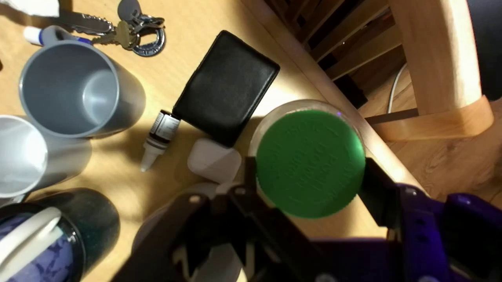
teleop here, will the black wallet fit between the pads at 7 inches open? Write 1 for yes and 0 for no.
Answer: 1
